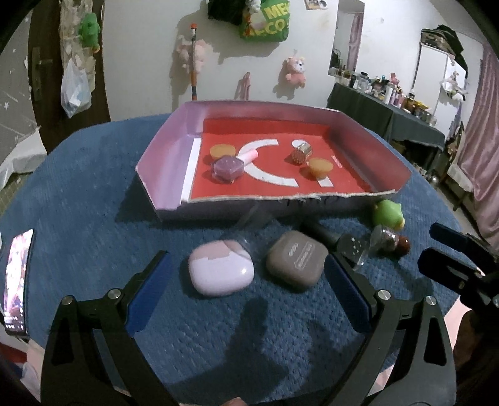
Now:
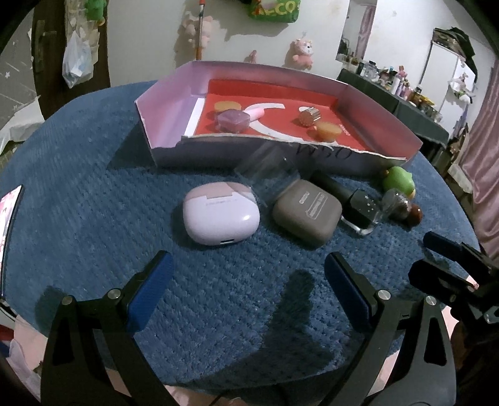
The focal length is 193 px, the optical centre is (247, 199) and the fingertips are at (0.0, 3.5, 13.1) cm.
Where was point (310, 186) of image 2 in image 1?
[299, 237]
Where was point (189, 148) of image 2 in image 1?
[189, 209]
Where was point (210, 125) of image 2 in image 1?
[207, 172]
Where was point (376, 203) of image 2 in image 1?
[363, 243]
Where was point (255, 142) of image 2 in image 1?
[248, 202]
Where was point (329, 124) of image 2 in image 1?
[320, 161]
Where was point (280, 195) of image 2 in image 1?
[272, 248]
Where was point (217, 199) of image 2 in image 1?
[217, 260]
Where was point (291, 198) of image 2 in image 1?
[281, 250]
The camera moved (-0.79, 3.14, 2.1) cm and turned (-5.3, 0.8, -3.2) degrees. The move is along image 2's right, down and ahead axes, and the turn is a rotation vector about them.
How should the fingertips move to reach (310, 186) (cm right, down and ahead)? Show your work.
Same point in image 1: (299, 237)
Lens distortion: small
With the camera's turn undone = (299, 237) rotated by (5.3, -0.8, 3.2) degrees = (294, 221)
Shift in y = 221 - 186 = 35 px
Pixels from centre = 221 - 199 = 22 px
Depth = (focal length * move down - pixels from centre * move ahead) / shift = (193 * 3.14 - 22 * 2.1) / 35 = (606.02 - 46.2) / 35 = 559.82 / 35 = 16.0 cm
Right of the camera ≈ 5.4 cm
Down from the camera ≈ -1.1 cm
From the fingertips = (right, down, depth) - fingertips = (5.4, -1.1, 16.0) - (0.0, 3.5, 13.1) = (5.4, -4.6, 2.9) cm
Would the fingertips close on that exact spot? no
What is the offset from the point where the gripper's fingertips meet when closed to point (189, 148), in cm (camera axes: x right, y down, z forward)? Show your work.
Same point in image 1: (189, 209)
Lens distortion: small
With the camera's turn undone = (189, 209) rotated by (5.3, -0.8, 3.2) degrees = (186, 188)
Shift in y = 188 - 148 = 40 px
Pixels from centre = 188 - 199 = -11 px
Depth = (focal length * move down - pixels from centre * move ahead) / shift = (193 * 3.14 - (-11) * 2.1) / 40 = (606.02 - (-23.1)) / 40 = 629.12 / 40 = 15.7 cm
Right of the camera ≈ -5.1 cm
Down from the camera ≈ -4.4 cm
From the fingertips = (right, down, depth) - fingertips = (-5.1, -4.4, 15.7) - (0.0, 3.5, 13.1) = (-5.1, -7.9, 2.6) cm
Would the fingertips close on that exact spot? no
